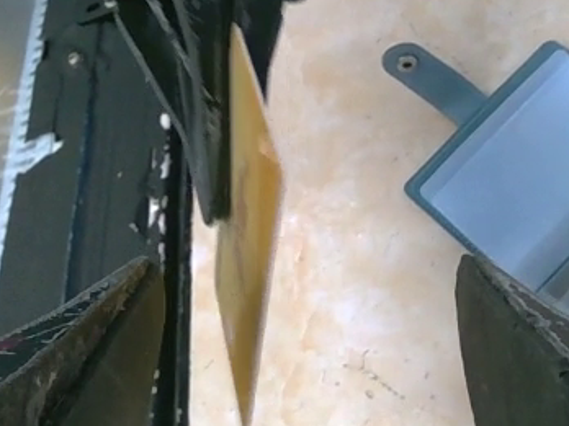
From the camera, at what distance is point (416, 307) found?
1.044 feet

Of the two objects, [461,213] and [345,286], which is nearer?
[461,213]

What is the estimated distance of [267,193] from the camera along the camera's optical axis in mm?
135

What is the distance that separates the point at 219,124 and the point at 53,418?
0.299 ft

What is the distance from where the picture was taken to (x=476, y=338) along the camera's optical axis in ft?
0.43

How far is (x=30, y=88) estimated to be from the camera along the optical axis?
1.643ft

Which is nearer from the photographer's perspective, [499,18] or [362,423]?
[362,423]

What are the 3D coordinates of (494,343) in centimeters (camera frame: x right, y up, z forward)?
(3.5, -2.2, 11.8)

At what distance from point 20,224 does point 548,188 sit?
31.6 centimetres

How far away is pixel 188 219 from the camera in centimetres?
40.0

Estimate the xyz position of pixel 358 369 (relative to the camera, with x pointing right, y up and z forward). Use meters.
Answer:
(0.034, -0.070, 0.320)

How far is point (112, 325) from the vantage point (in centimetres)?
11.3

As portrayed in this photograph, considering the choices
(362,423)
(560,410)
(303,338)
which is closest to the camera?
(560,410)

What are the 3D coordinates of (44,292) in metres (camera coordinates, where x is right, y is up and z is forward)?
(-0.137, -0.046, 0.418)

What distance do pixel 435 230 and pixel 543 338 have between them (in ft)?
0.76

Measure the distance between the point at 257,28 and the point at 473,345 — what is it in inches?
3.42

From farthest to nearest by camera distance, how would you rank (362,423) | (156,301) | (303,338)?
(303,338) > (362,423) > (156,301)

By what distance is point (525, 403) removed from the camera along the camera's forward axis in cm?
10.0

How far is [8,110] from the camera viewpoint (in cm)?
50.0

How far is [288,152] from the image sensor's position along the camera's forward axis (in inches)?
15.16

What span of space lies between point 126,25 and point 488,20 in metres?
0.22

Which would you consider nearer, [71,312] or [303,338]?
[71,312]

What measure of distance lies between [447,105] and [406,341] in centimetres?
11.7
